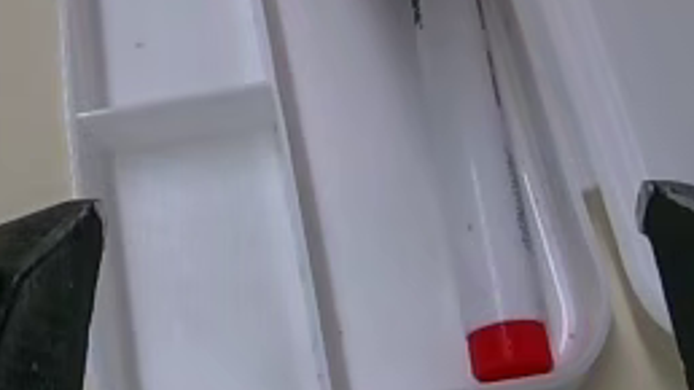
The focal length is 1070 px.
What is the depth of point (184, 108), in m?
0.207
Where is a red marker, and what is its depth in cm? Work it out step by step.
Pixel: (482, 197)
Endpoints: (423, 86), (492, 73)
Size in the image = sqrt((492 - 423)**2 + (86 - 73)**2) = 70 px
Physical size ~ 1.3 cm
Depth = focal length * physical size / size in the image = 1070 * 1.3 / 70 = 19.9 cm
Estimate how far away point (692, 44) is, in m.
0.171
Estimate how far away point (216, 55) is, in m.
0.216
